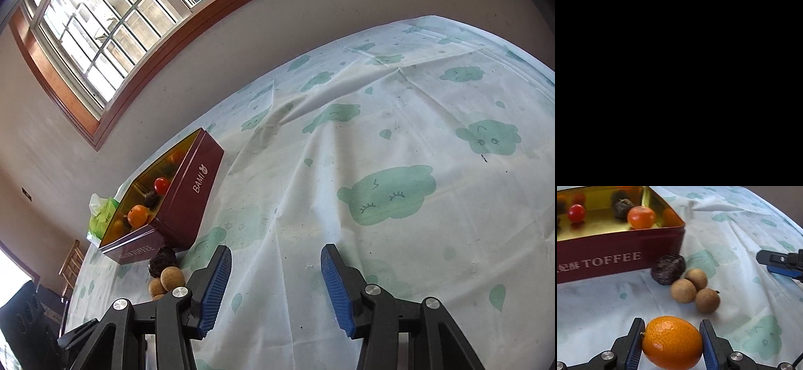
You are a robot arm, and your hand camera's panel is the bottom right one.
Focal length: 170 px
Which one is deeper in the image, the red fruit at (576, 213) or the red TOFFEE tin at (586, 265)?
The red fruit.
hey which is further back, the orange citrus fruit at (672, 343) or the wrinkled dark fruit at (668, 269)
The wrinkled dark fruit.
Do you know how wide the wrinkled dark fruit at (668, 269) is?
Around 3.6 cm.
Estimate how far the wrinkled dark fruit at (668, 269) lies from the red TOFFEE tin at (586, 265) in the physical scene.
Around 8.3 cm.
